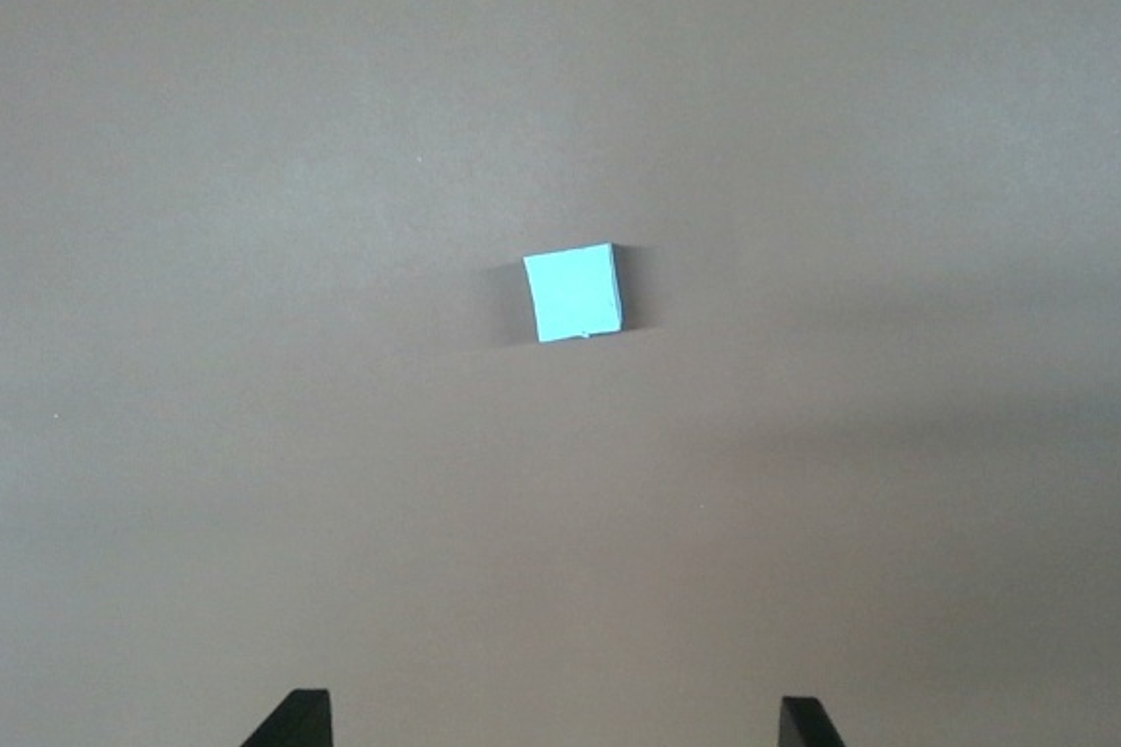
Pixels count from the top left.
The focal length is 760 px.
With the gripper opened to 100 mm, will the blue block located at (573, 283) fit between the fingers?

Yes.

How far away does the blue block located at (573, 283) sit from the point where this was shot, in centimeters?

54.6 cm.

